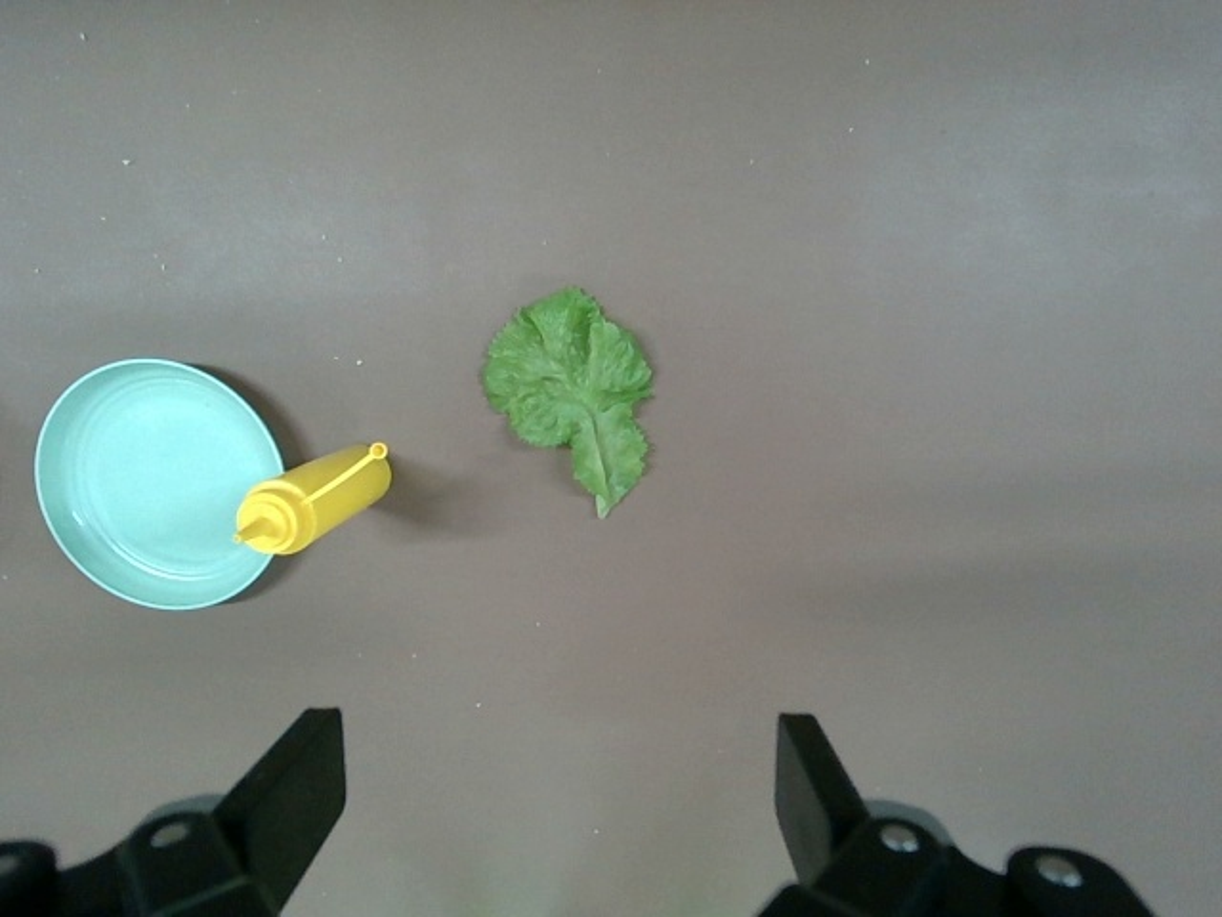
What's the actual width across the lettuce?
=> Best guess: 14.2 cm.
